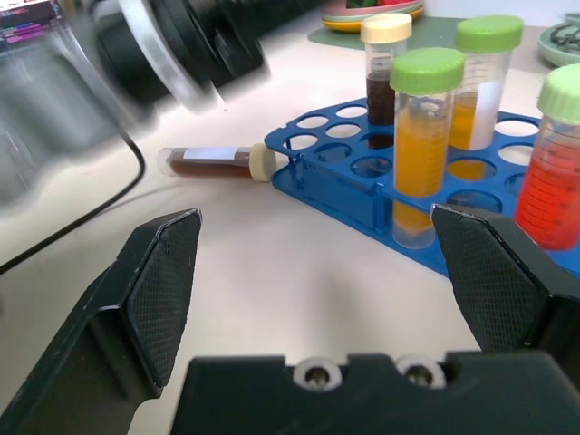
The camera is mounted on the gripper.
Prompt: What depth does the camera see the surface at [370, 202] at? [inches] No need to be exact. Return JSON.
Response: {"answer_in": 9}

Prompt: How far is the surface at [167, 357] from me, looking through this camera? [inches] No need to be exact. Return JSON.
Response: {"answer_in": 3}

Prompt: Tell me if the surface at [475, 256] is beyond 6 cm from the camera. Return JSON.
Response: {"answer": true}

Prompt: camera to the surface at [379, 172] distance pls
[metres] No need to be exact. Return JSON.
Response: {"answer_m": 0.23}

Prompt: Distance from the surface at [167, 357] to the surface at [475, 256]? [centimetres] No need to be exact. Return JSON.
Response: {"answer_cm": 7}

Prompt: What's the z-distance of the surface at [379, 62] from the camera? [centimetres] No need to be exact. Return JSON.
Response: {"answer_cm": 25}

